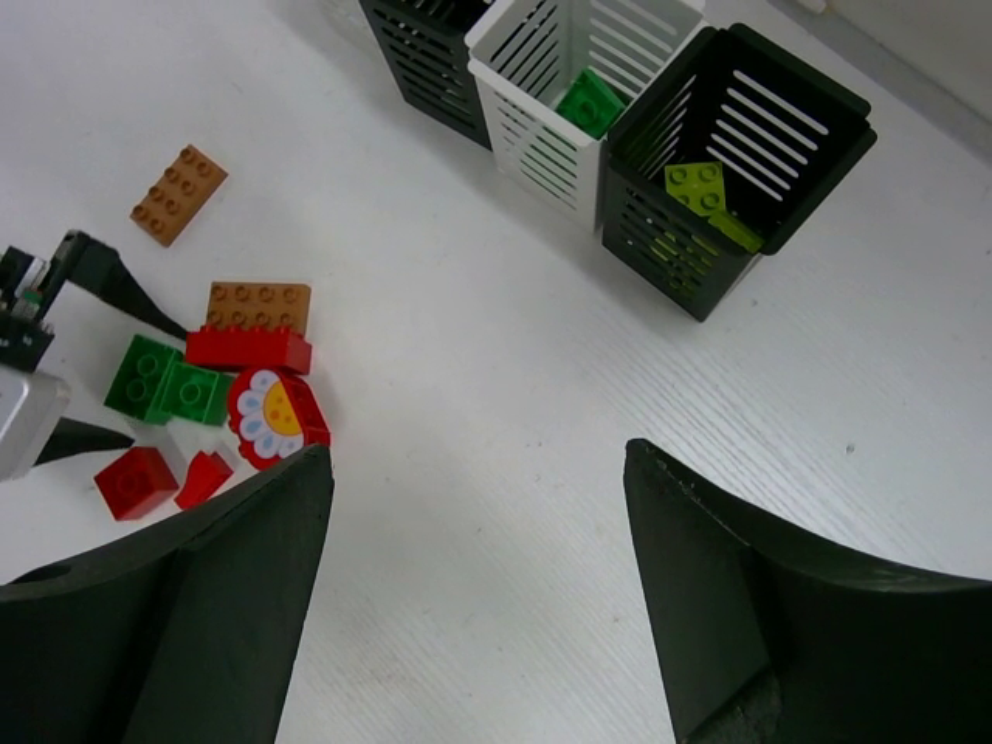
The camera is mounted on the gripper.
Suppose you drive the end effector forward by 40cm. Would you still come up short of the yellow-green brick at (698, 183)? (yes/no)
no
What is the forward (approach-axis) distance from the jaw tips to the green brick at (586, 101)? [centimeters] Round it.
about 24cm
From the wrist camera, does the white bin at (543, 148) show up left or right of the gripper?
right
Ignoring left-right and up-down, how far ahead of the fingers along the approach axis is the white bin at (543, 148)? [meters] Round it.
about 0.20m
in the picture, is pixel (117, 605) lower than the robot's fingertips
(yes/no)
yes
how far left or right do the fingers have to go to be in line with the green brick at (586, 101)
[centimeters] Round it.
5cm right
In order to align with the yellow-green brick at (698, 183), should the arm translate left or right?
right
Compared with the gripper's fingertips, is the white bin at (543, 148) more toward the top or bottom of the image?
top
